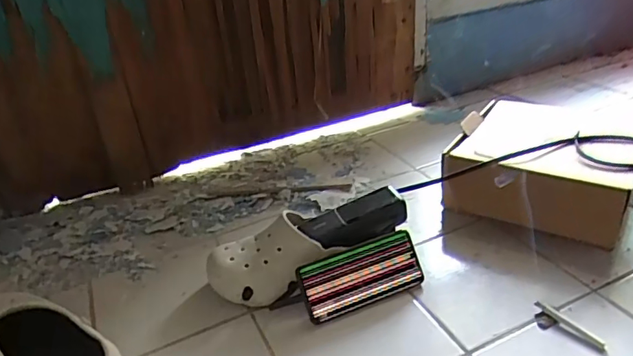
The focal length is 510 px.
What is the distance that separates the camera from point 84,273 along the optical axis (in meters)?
0.809

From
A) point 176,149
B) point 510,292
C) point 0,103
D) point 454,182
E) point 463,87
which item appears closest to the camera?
point 510,292

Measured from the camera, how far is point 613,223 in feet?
2.321

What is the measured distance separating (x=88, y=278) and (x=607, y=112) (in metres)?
1.095

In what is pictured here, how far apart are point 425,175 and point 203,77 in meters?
0.494

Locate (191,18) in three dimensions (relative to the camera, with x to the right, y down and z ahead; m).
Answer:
(-0.216, -0.275, 0.885)

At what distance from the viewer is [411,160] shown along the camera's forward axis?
3.374 feet

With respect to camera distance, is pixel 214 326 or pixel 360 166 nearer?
pixel 214 326

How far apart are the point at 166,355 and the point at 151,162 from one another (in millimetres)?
640

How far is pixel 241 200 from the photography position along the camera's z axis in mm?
935

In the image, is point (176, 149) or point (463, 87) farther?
point (463, 87)

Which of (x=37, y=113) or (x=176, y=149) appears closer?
(x=37, y=113)

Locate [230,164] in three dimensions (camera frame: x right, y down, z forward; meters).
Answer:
(-0.186, -0.029, 1.108)

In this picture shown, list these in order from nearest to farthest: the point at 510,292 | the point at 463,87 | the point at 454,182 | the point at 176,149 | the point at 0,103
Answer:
1. the point at 510,292
2. the point at 454,182
3. the point at 0,103
4. the point at 176,149
5. the point at 463,87

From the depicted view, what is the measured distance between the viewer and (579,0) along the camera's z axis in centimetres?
141.8

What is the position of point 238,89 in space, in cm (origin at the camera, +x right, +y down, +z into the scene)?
(-16.9, -19.1, 111.1)

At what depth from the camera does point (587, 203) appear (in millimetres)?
716

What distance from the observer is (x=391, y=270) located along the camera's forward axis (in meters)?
0.698

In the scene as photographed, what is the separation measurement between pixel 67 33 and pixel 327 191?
52.7cm

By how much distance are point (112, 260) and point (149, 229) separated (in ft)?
0.287

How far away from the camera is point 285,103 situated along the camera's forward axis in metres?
1.187

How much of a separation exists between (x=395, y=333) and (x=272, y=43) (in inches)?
24.77

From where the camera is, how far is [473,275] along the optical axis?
716mm
